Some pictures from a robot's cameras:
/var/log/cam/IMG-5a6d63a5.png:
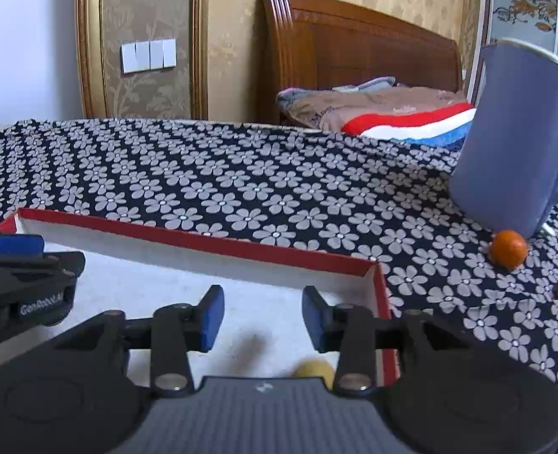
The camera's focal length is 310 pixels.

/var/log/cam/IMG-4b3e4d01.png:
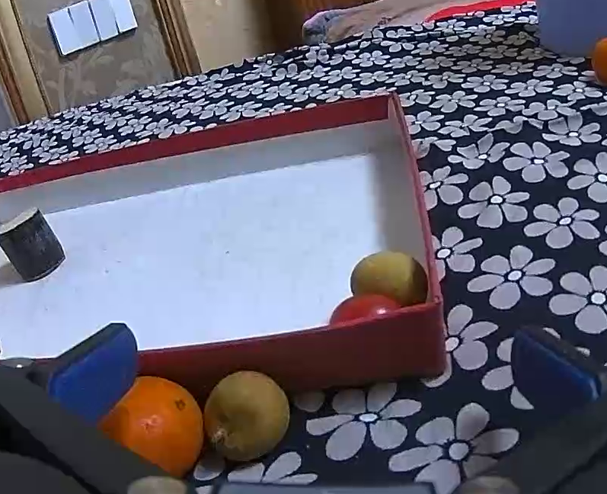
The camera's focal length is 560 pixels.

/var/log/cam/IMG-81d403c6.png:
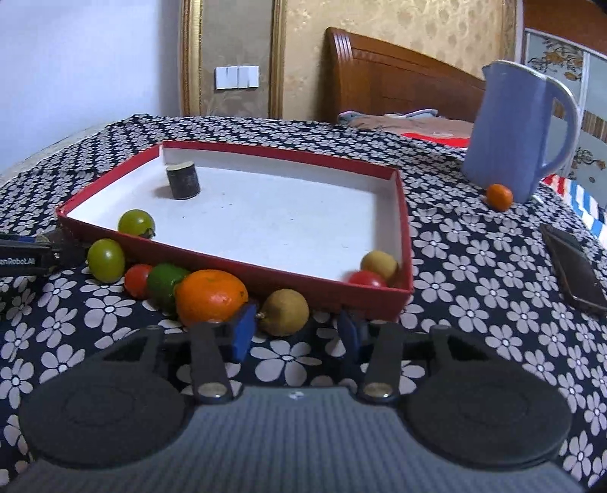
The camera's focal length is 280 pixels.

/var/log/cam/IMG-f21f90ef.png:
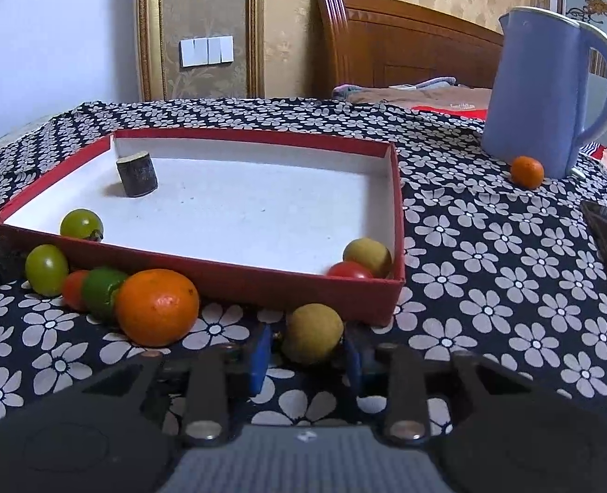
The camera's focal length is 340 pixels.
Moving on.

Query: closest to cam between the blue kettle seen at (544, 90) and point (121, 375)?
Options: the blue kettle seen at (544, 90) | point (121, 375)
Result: point (121, 375)
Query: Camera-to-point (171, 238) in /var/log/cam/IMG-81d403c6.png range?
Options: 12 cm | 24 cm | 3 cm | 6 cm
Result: 24 cm
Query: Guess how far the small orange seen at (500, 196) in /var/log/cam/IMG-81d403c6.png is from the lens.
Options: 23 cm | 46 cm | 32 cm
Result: 32 cm
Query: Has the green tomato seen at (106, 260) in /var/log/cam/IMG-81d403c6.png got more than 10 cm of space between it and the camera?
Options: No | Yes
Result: Yes
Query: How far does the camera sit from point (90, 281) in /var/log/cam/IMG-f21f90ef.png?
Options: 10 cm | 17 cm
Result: 17 cm
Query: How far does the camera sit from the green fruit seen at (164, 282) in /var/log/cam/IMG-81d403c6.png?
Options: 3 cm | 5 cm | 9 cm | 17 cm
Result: 17 cm
